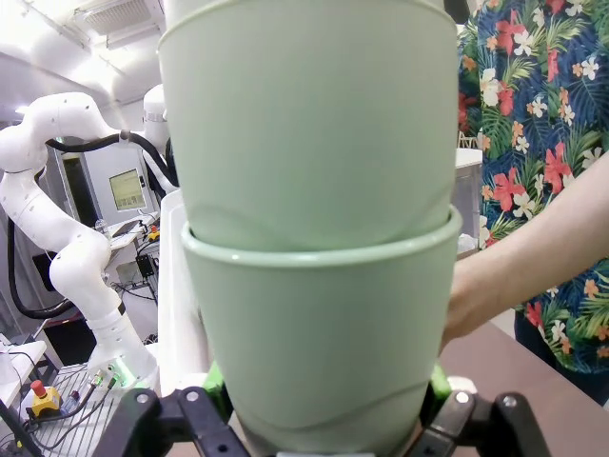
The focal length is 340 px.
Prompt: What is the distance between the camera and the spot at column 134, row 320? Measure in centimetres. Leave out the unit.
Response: 236.3

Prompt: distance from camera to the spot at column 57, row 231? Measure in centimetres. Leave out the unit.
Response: 66.5

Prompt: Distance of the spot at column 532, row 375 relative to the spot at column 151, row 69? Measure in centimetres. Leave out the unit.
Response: 530.8

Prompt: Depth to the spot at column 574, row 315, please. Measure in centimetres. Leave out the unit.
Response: 40.1

